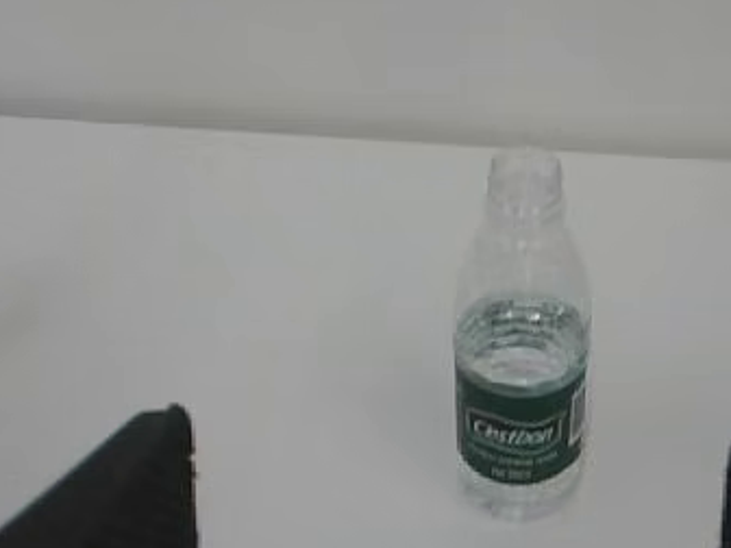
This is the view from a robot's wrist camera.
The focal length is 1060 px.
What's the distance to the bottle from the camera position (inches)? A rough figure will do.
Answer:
From the lens, the bottle is about 17 inches away.
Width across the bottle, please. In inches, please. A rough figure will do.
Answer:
The physical width of the bottle comes out to 2 inches.
